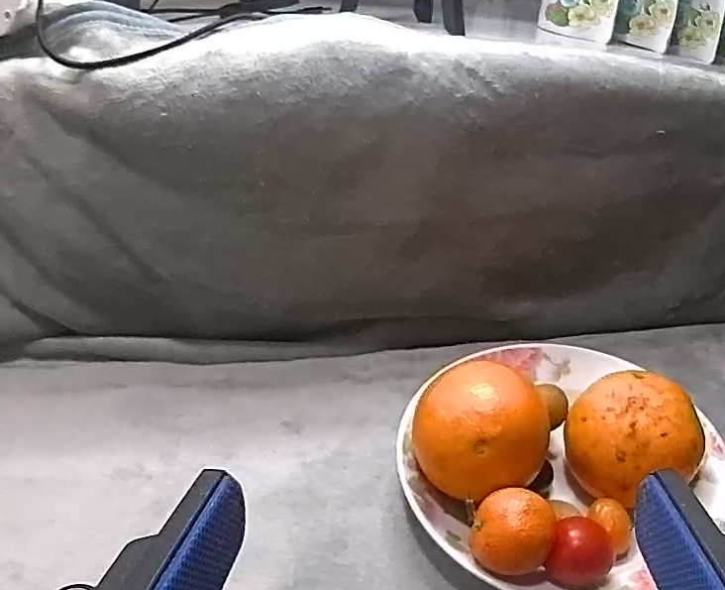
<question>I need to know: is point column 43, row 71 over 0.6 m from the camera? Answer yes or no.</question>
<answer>No</answer>
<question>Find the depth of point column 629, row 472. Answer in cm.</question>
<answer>About 26 cm</answer>
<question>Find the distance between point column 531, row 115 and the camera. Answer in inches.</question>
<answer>About 13 in</answer>
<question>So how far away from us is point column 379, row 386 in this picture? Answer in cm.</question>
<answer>About 37 cm</answer>
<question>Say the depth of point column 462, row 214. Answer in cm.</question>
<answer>About 35 cm</answer>
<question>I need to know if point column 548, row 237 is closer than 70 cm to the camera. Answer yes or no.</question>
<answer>Yes</answer>
